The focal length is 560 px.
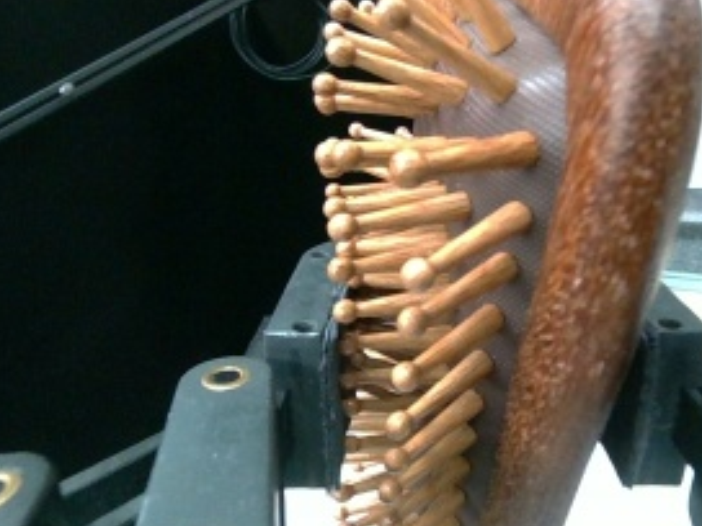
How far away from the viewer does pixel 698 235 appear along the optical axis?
132.9 centimetres

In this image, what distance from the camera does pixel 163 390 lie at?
48.46 inches

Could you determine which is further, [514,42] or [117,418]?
[117,418]

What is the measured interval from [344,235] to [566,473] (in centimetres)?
4.4

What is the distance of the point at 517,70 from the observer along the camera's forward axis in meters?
0.070

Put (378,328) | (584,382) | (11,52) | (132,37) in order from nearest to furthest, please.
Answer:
(584,382)
(378,328)
(11,52)
(132,37)

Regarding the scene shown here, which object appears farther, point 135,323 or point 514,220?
point 135,323

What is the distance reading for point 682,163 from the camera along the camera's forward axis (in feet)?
0.169

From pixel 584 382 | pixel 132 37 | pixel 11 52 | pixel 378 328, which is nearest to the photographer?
pixel 584 382

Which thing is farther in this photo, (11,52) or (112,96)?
(112,96)

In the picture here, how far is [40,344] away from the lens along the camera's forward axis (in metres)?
1.086

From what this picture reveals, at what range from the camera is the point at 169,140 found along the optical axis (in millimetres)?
1198

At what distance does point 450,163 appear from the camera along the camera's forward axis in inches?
2.66

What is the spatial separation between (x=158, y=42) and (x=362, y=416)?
3.856ft

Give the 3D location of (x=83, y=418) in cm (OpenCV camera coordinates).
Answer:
(-50.9, 30.0, 114.1)

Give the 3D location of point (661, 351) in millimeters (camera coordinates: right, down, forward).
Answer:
(42, 12, 72)

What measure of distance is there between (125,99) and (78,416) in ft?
2.033

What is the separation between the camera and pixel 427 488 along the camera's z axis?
0.086 meters

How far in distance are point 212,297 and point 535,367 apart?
126.4cm

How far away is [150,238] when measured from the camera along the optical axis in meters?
1.189

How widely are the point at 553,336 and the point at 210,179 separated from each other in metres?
1.259

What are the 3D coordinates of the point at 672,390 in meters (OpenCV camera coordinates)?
(0.045, 0.018, 0.074)

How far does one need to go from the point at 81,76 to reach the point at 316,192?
0.574 metres
